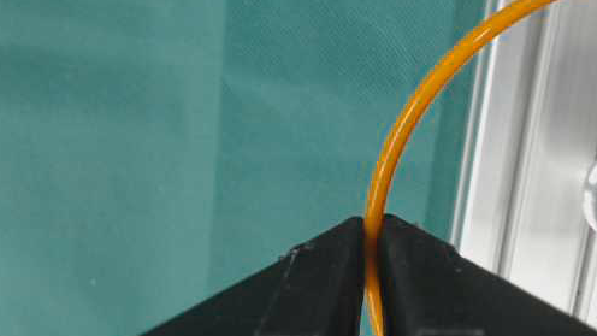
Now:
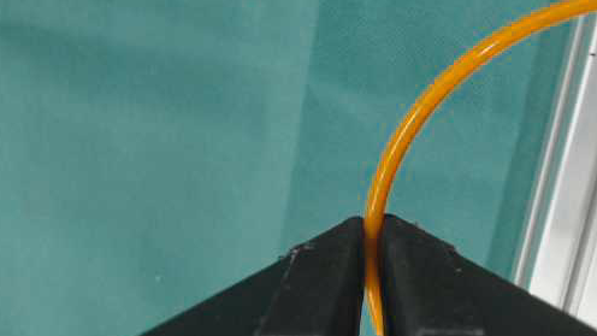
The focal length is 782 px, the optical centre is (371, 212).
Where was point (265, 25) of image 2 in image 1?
[175, 21]
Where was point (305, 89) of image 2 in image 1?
[221, 82]
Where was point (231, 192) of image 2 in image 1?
[157, 190]
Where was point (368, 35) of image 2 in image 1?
[280, 23]
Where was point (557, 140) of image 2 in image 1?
[475, 117]
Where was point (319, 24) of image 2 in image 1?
[229, 16]
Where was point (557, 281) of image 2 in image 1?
[485, 258]
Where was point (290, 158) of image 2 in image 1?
[213, 152]
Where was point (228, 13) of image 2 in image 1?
[137, 11]
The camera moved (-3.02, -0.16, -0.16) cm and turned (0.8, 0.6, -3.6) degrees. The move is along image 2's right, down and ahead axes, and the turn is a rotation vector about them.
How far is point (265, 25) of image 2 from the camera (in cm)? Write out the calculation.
In image 1: (175, 21)
Lens distortion: small
With the camera's turn undone = (175, 21) rotated by (-0.8, -0.6, 3.6) degrees = (179, 20)
Shift in x = 179 - 265 = -86 px
Pixels from centre = 179 - 371 = -192 px
Depth = (focal length * move right - pixels from centre * move ahead) / shift = (782 * (-3.02) - (-192) * (-0.16)) / (-86) = (-2361.64 - 30.72) / (-86) = -2392.36 / (-86) = 27.8 cm
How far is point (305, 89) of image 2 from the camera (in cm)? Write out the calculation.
In image 1: (221, 82)
Lens distortion: small
With the camera's turn undone = (221, 82) rotated by (-0.8, -0.6, 3.6) degrees = (221, 84)
Shift in x = 221 - 305 = -84 px
Pixels from centre = 221 - 371 = -150 px
Depth = (focal length * move right - pixels from centre * move ahead) / shift = (782 * (-3.02) - (-150) * (-0.16)) / (-84) = (-2361.64 - 24) / (-84) = -2385.64 / (-84) = 28.4 cm
